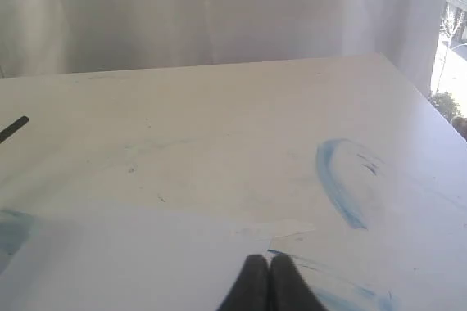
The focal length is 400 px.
Q: how far are the fingertips from the paper at pixel x=123, y=278? Report lengths in mm. No need to be exact.
229 mm
